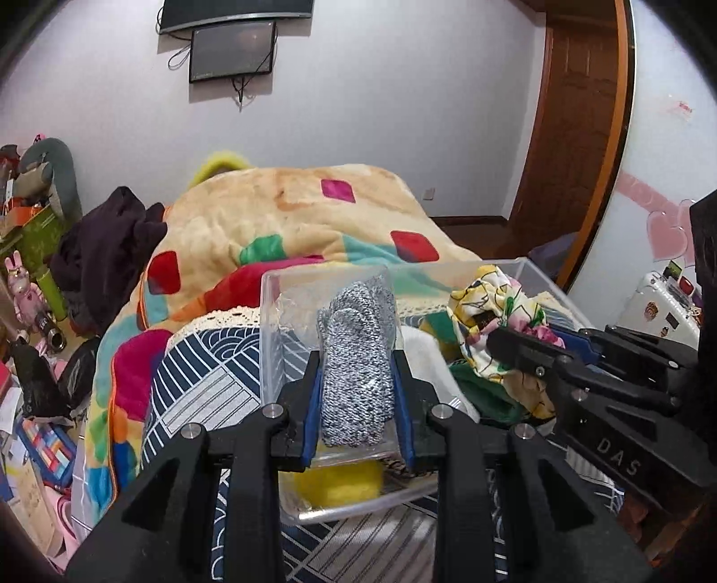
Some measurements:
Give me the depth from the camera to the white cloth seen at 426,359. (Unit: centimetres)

14.7 centimetres

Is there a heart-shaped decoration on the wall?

Yes, there is.

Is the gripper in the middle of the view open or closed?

It is partly closed, with its jaws gripping a grey knitted item.

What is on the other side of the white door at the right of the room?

The door at the right is brown, not white, and what's behind it can't be seen.

